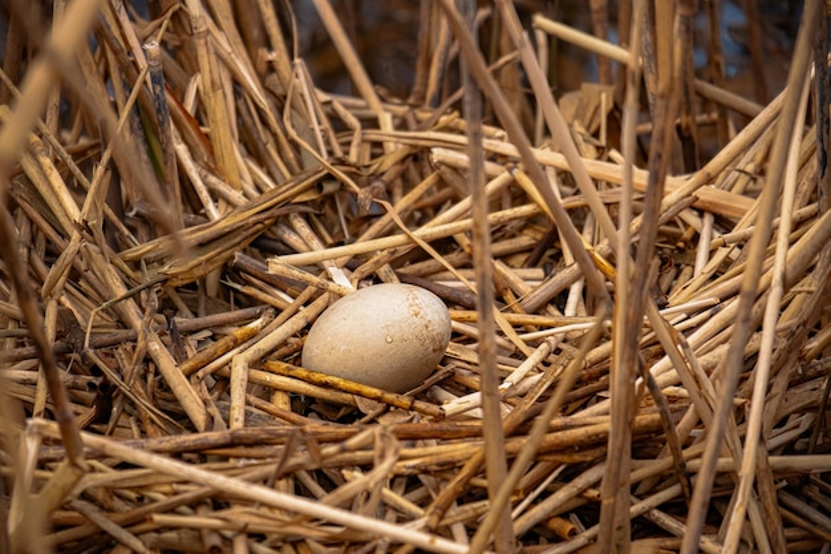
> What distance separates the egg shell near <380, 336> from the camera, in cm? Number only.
87.5
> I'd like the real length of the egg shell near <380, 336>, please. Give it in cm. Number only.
8.6
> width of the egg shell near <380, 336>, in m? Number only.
0.061
